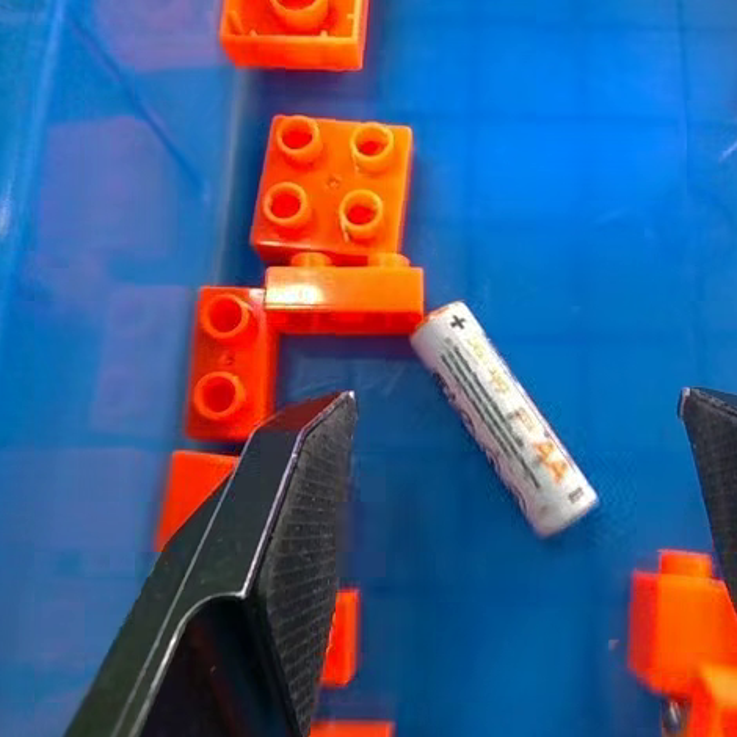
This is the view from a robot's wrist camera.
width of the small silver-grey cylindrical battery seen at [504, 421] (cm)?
1.4 cm.

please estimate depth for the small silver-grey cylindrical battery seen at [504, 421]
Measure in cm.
12.3 cm.

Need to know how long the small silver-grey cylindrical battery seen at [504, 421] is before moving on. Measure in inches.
2.0 in.

